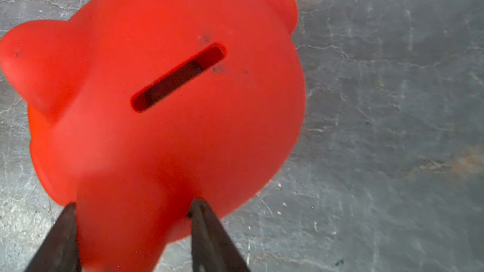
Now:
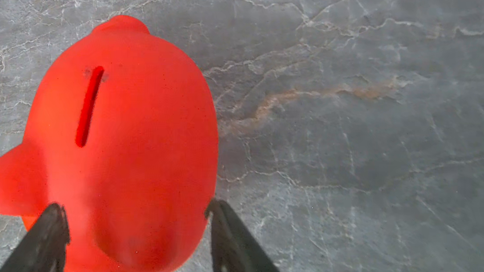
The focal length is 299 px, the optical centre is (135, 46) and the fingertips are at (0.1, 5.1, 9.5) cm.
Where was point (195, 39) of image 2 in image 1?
out of view
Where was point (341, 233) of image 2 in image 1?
[389, 103]
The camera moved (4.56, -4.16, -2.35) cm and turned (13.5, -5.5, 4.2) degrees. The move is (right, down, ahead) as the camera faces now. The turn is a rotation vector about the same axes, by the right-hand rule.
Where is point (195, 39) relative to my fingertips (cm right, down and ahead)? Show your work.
Match in image 1: out of view, so can't triangulate
Depth: about 22.9 cm
Right of the camera = (x - centre x) * depth / focal length = (195 - 135) * 22.9 / 299 = 4.6 cm
Down from the camera = (y - centre y) * depth / focal length = (39 - 46) * 22.9 / 299 = -0.5 cm
From the fingertips = (right, down, depth) - fingertips = (4.6, -0.5, 22.9) - (0.1, 5.1, 9.5) = (4.5, -5.6, 13.4) cm
Between the fingers? no
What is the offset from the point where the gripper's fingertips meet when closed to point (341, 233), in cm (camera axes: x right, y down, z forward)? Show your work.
Match in image 1: (389, 103)
Lens distortion: small
With the camera's turn undone = (389, 103) rotated by (-13.5, 5.5, -4.2) degrees = (472, 167)
Shift in x = 472 - 341 = 131 px
Pixels from centre = 472 - 135 = 337 px
Depth = (focal length * move right - pixels from centre * move ahead) / shift = (299 * 4.56 - 337 * (-2.35)) / 131 = (1363.44 - (-791.95)) / 131 = 2155.39 / 131 = 16.5 cm
Right of the camera: about 11.5 cm
Down from the camera: about 9.7 cm
From the fingertips = (right, down, depth) - fingertips = (11.5, 9.7, 16.5) - (0.1, 5.1, 9.5) = (11.4, 4.6, 7.0) cm
Between the fingers? no
